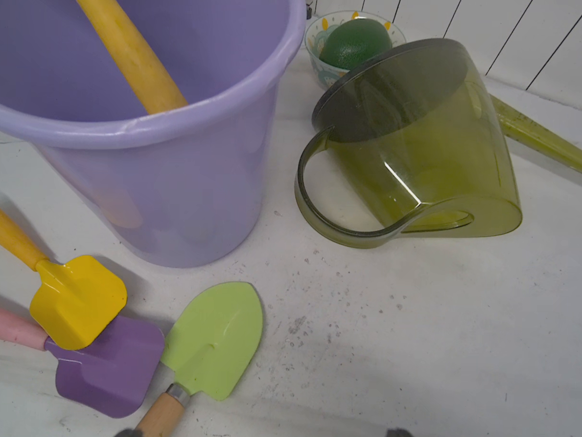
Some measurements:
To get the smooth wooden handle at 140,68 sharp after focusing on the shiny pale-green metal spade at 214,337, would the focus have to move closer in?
yes
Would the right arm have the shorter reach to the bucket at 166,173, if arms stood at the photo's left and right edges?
no
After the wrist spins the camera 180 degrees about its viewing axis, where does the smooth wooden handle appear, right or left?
right
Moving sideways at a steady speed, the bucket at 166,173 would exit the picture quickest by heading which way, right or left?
left
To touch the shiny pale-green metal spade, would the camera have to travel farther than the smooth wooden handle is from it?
yes
